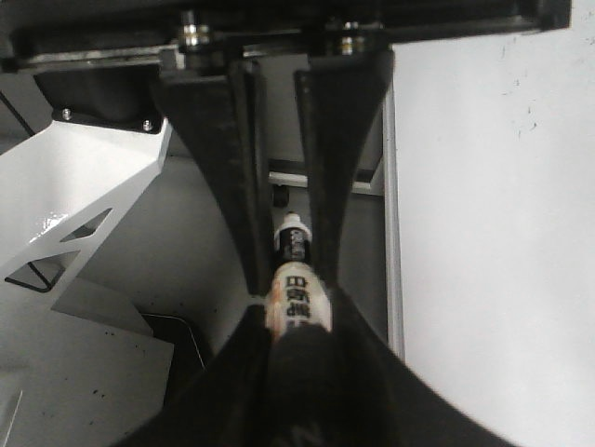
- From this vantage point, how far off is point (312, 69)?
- 11.4 centimetres
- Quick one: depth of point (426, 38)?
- 12.8 centimetres
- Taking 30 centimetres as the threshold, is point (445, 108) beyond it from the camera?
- yep
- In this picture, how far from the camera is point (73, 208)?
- 40.7 centimetres
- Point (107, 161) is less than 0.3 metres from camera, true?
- nope
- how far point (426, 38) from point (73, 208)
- 36.5 centimetres
